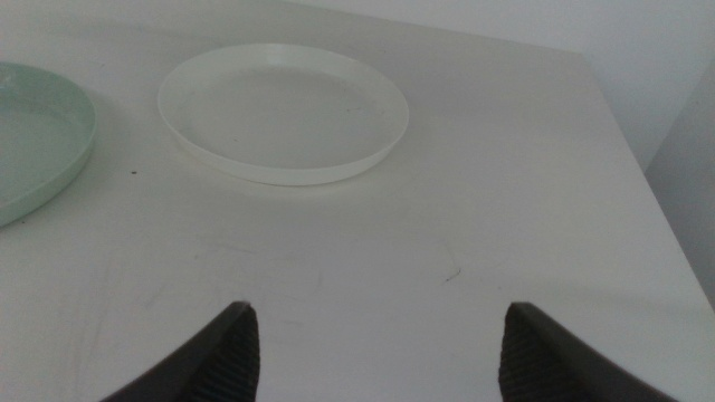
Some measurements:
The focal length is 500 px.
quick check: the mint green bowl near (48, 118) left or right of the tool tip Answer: left
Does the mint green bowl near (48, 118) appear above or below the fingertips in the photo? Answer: above
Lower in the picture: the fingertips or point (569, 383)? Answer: point (569, 383)
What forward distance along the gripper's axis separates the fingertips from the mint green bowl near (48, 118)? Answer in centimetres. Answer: 25.5
